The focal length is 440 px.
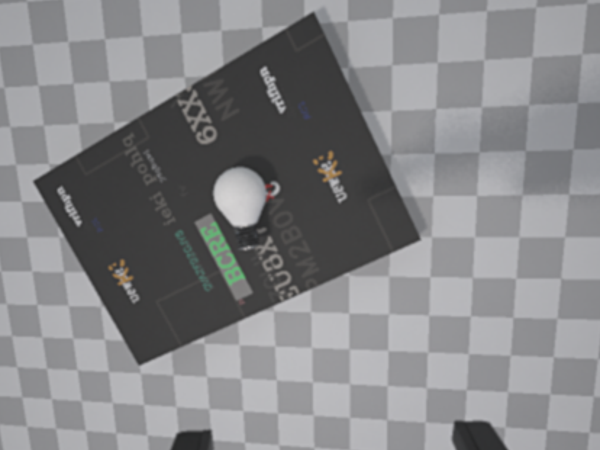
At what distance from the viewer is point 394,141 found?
231mm

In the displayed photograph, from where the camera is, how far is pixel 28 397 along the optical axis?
0.956 feet

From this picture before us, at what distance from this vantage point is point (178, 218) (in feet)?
0.79

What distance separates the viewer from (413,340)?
0.25 metres

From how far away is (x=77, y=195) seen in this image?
0.811 ft

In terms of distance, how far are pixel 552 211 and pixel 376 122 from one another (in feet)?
0.33

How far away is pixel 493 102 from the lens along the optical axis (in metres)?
0.22

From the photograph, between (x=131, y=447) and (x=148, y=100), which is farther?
(x=131, y=447)

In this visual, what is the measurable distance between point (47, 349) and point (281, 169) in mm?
197

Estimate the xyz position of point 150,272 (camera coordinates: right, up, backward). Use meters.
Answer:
(-0.085, -0.027, -0.248)

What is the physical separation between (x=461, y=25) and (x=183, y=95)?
0.464 feet

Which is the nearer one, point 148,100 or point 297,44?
point 297,44

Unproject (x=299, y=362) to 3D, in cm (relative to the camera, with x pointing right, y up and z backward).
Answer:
(0.0, -8.1, -25.9)

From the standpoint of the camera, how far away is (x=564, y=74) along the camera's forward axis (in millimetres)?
215

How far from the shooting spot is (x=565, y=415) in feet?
0.79

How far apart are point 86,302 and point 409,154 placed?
0.21 meters
